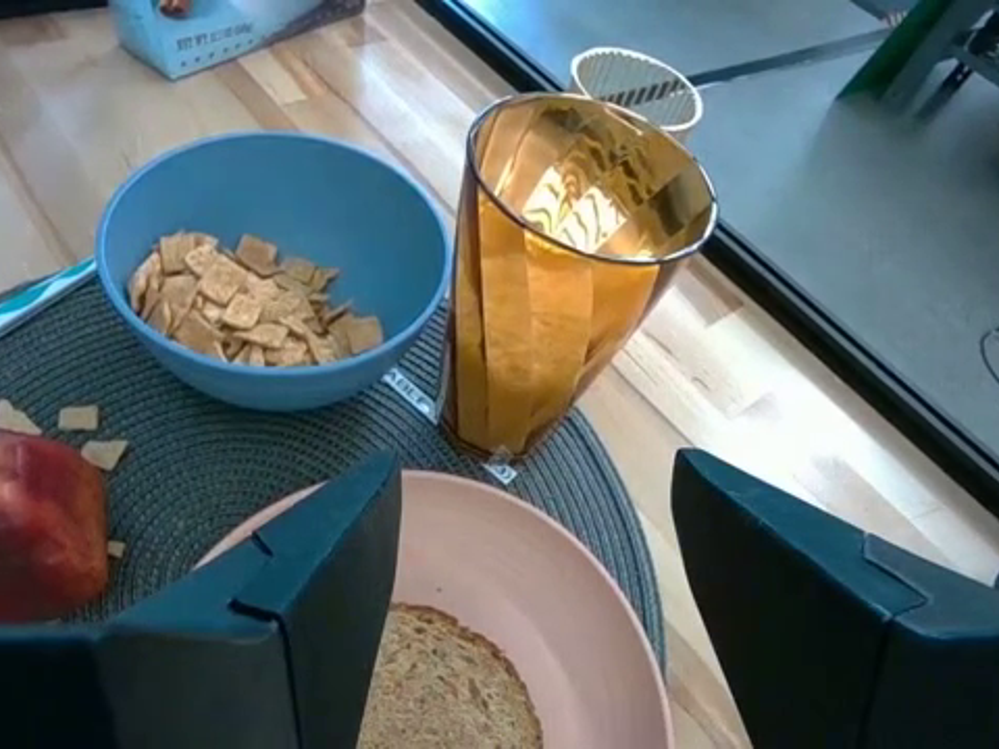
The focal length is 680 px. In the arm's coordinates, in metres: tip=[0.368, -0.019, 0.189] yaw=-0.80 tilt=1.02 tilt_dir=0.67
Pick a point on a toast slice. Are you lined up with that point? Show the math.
Toast slice: at (448, 698)
Going straight down, the gripper lands at: (438, 718)
Error right in the image ~ 0.003 m
Error up in the image ~ 0.007 m
Image right, in the arm's axes = (cos(yaw), sin(yaw)) = (cos(-0.80), sin(-0.80)) = (0.697, -0.717)
Image up, in the arm's axes = (-sin(yaw), cos(yaw)) = (0.717, 0.697)
Move = error right * image right + error up * image up = 0.003 * (0.697, -0.717) + 0.007 * (0.717, 0.697) = (0.007, 0.003) m
Goal = tip + move = (0.368, -0.019) + (0.007, 0.003) = (0.375, -0.016) m
Length of the move = sqrt(0.007**2 + 0.003**2) = 0.008 m
Lined up (within 0.02 m)? 0.008 < 0.02, so yes
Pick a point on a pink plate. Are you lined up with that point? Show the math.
Pink plate: at (496, 564)
Going straight down, the gripper lands at: (438, 718)
Error right in the image ~ 0.022 m
Error up in the image ~ 0.063 m
Image right, in the arm's axes = (cos(yaw), sin(yaw)) = (cos(-0.80), sin(-0.80)) = (0.697, -0.717)
Image up, in the arm's axes = (-sin(yaw), cos(yaw)) = (0.717, 0.697)
Move = error right * image right + error up * image up = 0.022 * (0.697, -0.717) + 0.063 * (0.717, 0.697) = (0.061, 0.028) m
Goal = tip + move = (0.368, -0.019) + (0.061, 0.028) = (0.429, 0.009) m
Length of the move = sqrt(0.061**2 + 0.028**2) = 0.067 m
Lined up (within 0.02 m)? 0.067 >= 0.02, so no
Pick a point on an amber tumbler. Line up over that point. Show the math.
Amber tumbler: at (587, 196)
Going straight down, the gripper lands at: (438, 718)
Error right in the image ~ 0.039 m
Error up in the image ~ 0.169 m
Image right, in the arm's axes = (cos(yaw), sin(yaw)) = (cos(-0.80), sin(-0.80)) = (0.697, -0.717)
Image up, in the arm's axes = (-sin(yaw), cos(yaw)) = (0.717, 0.697)
Move = error right * image right + error up * image up = 0.039 * (0.697, -0.717) + 0.169 * (0.717, 0.697) = (0.148, 0.090) m
Goal = tip + move = (0.368, -0.019) + (0.148, 0.090) = (0.516, 0.071) m
Length of the move = sqrt(0.148**2 + 0.090**2) = 0.173 m
Lined up to begin with (within 0.02 m)? 0.173 >= 0.02, so no
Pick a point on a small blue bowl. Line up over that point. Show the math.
Small blue bowl: at (292, 188)
Going straight down, the gripper lands at: (438, 718)
Error right in the image ~ -0.095 m
Error up in the image ~ 0.240 m
Image right, in the arm's axes = (cos(yaw), sin(yaw)) = (cos(-0.80), sin(-0.80)) = (0.697, -0.717)
Image up, in the arm's axes = (-sin(yaw), cos(yaw)) = (0.717, 0.697)
Move = error right * image right + error up * image up = -0.095 * (0.697, -0.717) + 0.240 * (0.717, 0.697) = (0.106, 0.235) m
Goal = tip + move = (0.368, -0.019) + (0.106, 0.235) = (0.474, 0.216) m
Length of the move = sqrt(0.106**2 + 0.235**2) = 0.258 m
Lined up to begin with (within 0.02 m)? 0.258 >= 0.02, so no
